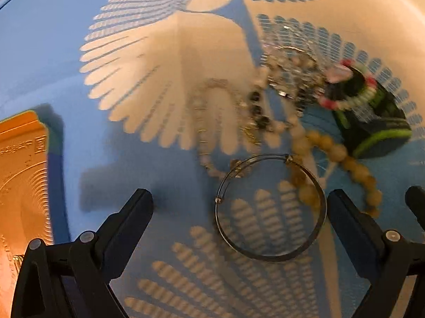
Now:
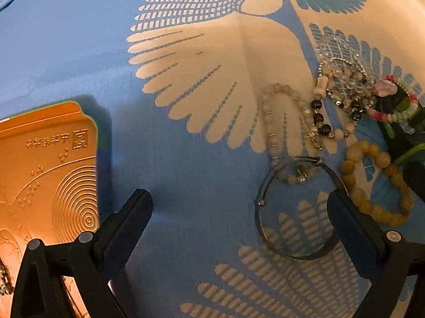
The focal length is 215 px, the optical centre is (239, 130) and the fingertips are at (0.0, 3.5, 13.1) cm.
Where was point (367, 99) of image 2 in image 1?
[319, 87]
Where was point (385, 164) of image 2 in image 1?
[341, 157]
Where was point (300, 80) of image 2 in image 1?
[241, 73]
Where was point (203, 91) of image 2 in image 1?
[140, 92]
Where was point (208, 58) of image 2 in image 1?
[147, 59]
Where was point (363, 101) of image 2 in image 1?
[312, 89]
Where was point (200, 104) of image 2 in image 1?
[137, 105]
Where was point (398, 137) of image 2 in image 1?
[353, 126]
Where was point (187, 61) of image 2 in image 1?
[129, 65]
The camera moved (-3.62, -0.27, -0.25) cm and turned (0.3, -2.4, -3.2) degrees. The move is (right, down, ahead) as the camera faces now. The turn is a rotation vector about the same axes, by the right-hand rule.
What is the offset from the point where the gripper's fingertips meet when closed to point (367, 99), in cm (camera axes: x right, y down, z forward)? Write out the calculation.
In image 1: (319, 87)
Lens distortion: too large to triangulate
Estimated depth ≈ 14.5 cm
Right of the camera ≈ 10.0 cm
Down from the camera ≈ -2.4 cm
From the fingertips = (right, down, depth) - fingertips = (10.0, -2.4, 14.5) - (0.0, 3.5, 13.1) = (10.0, -5.9, 1.4) cm
Between the fingers? no
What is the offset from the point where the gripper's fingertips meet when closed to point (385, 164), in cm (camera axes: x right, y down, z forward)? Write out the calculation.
In image 1: (341, 157)
Lens distortion: too large to triangulate
Estimated depth ≈ 13.1 cm
Right of the camera ≈ 10.8 cm
Down from the camera ≈ 2.5 cm
From the fingertips = (right, down, depth) - fingertips = (10.8, 2.5, 13.1) - (0.0, 3.5, 13.1) = (10.8, -1.0, 0.0) cm
Between the fingers? no
